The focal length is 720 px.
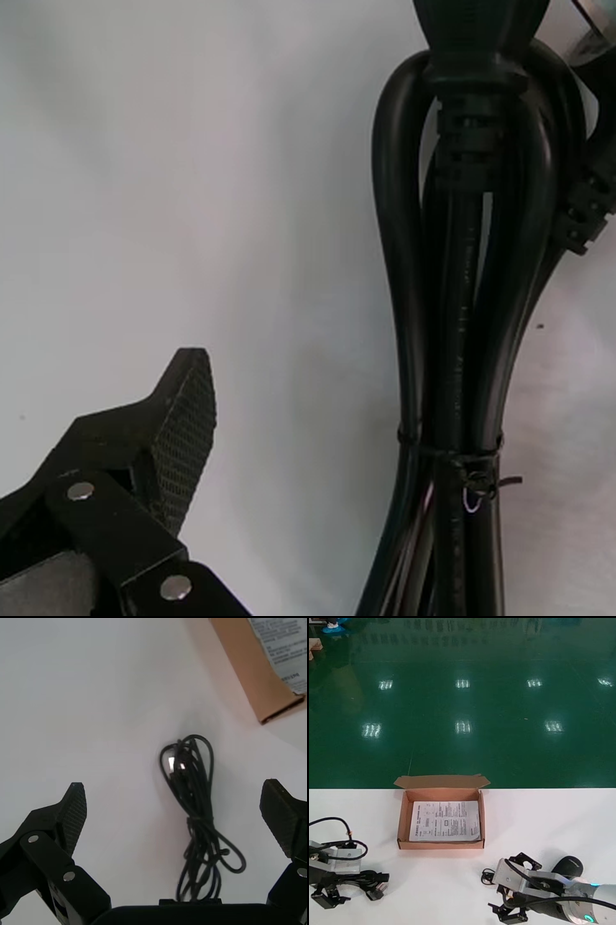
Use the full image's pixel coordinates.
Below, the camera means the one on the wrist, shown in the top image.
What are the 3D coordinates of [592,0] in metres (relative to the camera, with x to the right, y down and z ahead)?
(0.052, -0.057, 0.127)

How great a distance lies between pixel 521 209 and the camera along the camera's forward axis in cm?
13.4

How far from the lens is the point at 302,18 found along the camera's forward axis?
17.1 cm

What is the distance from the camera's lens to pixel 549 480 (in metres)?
0.174

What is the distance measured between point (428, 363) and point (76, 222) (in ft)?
0.365

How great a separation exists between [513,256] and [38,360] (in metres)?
0.148

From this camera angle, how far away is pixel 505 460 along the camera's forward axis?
177 millimetres

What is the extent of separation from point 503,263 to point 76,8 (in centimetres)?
12.9

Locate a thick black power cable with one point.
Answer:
(459, 334)

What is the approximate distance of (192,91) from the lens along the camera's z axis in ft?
0.606

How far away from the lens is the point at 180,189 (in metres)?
0.192

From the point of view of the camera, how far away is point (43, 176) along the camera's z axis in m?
0.206

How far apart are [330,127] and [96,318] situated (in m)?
0.088

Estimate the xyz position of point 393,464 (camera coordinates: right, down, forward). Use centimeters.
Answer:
(2.3, 4.2, 18.9)

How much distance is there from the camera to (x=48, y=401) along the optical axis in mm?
223

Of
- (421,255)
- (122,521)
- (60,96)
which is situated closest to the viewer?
(122,521)

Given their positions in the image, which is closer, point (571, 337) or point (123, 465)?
point (123, 465)

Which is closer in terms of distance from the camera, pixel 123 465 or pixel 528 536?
pixel 123 465
